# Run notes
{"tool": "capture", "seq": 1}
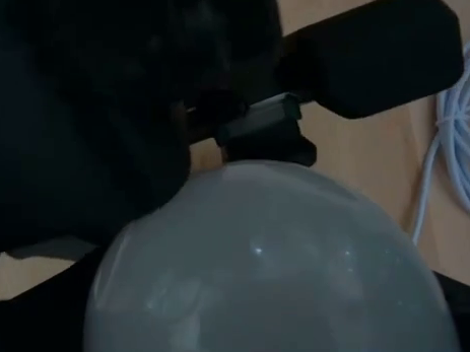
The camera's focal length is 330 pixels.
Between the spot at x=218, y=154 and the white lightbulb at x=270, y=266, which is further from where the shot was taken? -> the spot at x=218, y=154
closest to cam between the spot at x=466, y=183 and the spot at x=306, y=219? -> the spot at x=306, y=219
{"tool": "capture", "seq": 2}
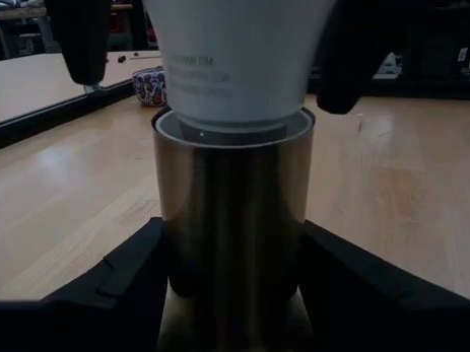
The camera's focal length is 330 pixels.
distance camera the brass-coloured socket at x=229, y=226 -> 81 mm
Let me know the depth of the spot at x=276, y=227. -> 85 mm
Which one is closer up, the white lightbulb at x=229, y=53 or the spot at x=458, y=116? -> the white lightbulb at x=229, y=53
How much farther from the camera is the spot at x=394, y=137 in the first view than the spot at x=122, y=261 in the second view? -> 133 mm
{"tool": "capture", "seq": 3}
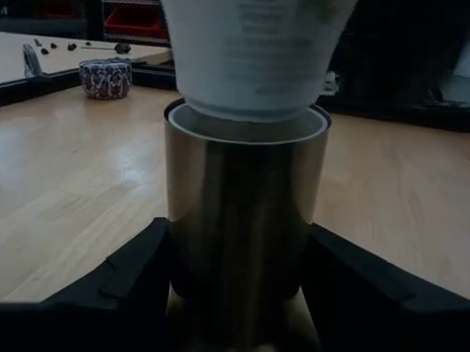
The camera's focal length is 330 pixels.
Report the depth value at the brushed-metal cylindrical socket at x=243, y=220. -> 79 mm
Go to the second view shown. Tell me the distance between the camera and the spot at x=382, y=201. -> 190 mm
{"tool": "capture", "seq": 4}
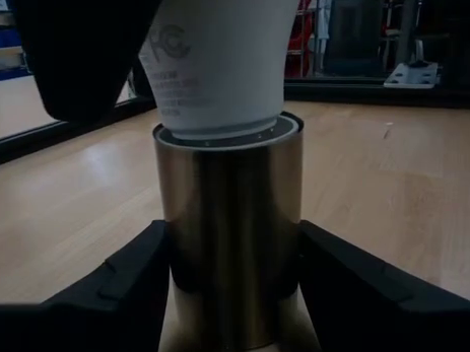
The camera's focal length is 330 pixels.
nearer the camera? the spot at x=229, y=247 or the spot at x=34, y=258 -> the spot at x=229, y=247
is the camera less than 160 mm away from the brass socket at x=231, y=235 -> yes
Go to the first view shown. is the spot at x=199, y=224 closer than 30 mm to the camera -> no
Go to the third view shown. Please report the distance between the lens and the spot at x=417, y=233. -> 188 mm
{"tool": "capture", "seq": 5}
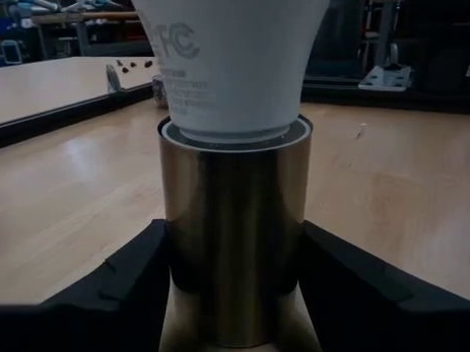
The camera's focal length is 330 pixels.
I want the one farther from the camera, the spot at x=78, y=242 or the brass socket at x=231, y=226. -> the spot at x=78, y=242
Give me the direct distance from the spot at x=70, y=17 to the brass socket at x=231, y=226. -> 3825 mm
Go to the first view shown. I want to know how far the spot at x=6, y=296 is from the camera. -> 168 mm
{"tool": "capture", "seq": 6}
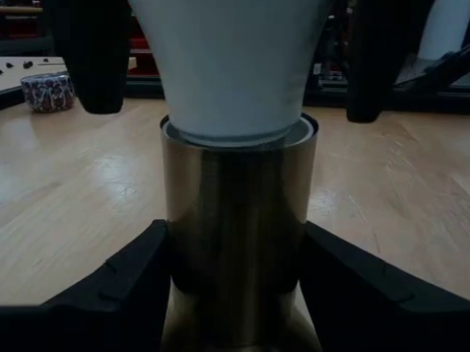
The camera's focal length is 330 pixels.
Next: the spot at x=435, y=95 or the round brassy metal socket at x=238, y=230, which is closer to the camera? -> the round brassy metal socket at x=238, y=230
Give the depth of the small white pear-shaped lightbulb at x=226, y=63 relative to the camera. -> 62 mm
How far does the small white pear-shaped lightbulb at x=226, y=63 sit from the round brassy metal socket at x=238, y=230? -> 39 mm
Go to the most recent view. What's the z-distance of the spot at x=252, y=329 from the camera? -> 95 mm
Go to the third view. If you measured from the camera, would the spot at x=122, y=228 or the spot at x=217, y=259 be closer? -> the spot at x=217, y=259
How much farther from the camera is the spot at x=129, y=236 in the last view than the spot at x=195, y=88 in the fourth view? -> 95 mm
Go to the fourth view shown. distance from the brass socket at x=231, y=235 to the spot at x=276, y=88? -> 37 mm
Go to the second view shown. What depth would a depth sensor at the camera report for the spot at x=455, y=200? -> 190 mm
